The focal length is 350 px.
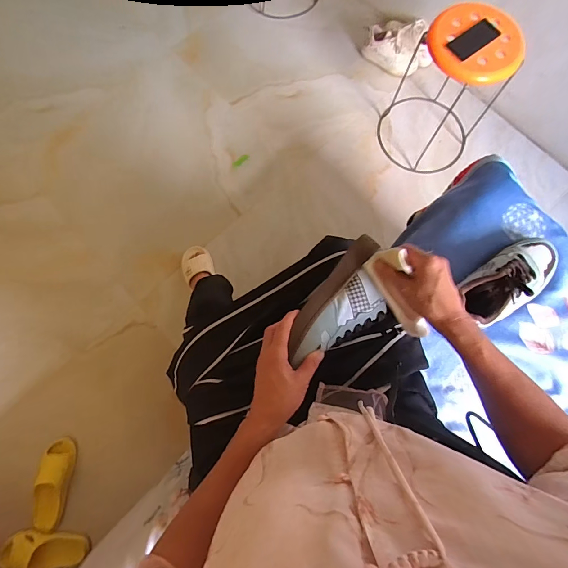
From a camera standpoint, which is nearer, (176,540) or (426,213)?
(176,540)

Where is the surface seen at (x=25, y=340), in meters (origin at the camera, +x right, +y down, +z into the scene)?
(-0.897, 0.196, 1.205)

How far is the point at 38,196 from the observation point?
52.41 inches

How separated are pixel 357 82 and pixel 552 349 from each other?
135.3 centimetres

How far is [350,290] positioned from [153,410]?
97.0cm

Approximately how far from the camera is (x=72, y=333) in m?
1.19

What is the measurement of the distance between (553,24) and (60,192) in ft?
6.22

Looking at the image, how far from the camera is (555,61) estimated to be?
130.3 cm

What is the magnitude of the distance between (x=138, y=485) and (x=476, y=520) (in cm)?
120.0

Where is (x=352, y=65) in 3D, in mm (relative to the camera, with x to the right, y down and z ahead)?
(298, -946, 1506)

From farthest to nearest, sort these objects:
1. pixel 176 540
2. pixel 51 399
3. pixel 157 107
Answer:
1. pixel 157 107
2. pixel 51 399
3. pixel 176 540

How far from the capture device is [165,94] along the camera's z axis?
140.2cm

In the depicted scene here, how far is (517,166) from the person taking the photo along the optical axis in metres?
1.48

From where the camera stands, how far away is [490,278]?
1.951 feet

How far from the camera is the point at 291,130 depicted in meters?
1.43

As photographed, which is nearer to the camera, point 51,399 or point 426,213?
point 426,213

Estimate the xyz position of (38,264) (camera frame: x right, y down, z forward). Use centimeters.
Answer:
(-88.2, -7.0, 124.8)

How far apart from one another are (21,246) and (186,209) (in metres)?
0.61

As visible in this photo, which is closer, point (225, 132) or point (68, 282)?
point (68, 282)

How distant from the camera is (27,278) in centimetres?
124.4

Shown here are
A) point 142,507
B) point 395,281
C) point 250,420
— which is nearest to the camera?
point 250,420

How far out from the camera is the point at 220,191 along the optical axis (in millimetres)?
1355

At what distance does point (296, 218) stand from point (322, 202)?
0.12 meters
